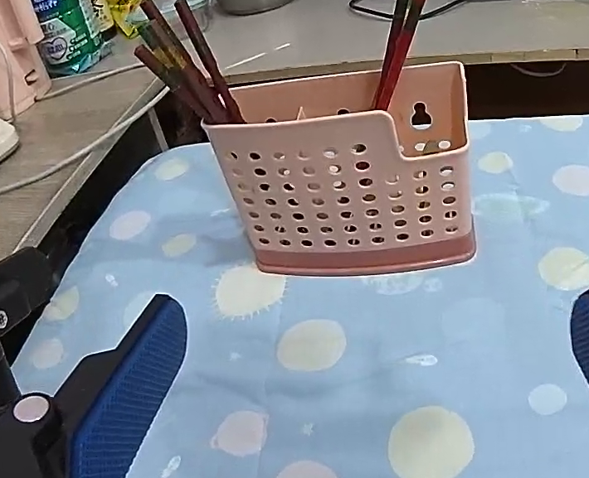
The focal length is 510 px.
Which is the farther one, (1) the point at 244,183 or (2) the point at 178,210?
(2) the point at 178,210

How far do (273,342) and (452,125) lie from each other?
215 millimetres

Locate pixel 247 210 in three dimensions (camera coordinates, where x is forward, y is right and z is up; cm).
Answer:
(40.6, -3.7, 2.2)

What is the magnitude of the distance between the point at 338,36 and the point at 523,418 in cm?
60.4

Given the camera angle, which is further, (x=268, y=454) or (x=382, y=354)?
(x=382, y=354)

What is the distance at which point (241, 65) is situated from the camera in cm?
70.7

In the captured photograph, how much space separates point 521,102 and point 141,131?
22.88 inches

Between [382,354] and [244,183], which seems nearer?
[382,354]

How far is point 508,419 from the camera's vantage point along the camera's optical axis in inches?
11.31

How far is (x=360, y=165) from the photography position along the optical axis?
1.146 feet

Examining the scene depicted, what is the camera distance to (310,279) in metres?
0.42

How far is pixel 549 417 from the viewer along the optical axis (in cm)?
27.8

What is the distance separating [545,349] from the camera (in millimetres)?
314

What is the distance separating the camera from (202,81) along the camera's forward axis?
334mm

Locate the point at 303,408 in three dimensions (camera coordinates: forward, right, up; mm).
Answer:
(335, 3, -115)

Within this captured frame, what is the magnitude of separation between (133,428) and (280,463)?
24.1cm

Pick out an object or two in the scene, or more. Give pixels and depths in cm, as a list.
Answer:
- holder (352, 176): 35.2 cm

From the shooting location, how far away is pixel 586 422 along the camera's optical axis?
0.27 metres
